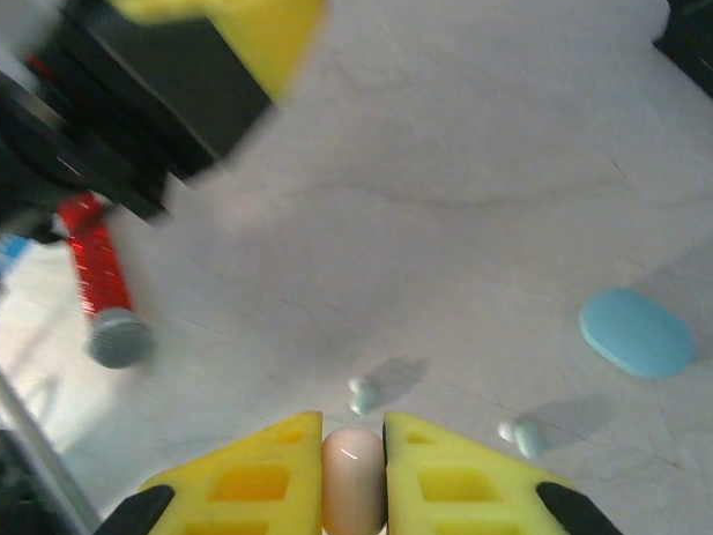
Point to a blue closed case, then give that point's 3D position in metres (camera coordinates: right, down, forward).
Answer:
(634, 332), at (0.162, 0.038, 0.266)

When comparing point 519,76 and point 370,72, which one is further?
point 370,72

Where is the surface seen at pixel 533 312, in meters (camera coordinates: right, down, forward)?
(0.121, 0.031, 0.314)

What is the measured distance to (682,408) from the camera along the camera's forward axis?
266mm

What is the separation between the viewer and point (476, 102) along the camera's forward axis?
0.394 m

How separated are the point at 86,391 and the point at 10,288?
196 mm

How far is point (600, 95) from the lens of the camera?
358 millimetres

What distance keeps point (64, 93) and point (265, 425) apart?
269mm

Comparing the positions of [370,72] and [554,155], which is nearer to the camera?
[554,155]

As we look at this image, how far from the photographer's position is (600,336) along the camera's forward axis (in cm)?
27.2

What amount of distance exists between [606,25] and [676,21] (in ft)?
0.214

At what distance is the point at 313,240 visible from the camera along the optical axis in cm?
39.6

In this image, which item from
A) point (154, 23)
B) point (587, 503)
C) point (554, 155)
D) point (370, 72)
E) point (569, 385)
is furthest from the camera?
point (370, 72)

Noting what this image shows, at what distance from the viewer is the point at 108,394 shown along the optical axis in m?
0.408

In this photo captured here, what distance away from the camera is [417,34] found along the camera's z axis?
0.448 metres

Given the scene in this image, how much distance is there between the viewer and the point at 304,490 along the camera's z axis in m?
0.062

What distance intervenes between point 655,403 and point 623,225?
0.119 m

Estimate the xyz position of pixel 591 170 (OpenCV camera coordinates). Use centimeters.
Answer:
(17.4, -7.2, 33.8)
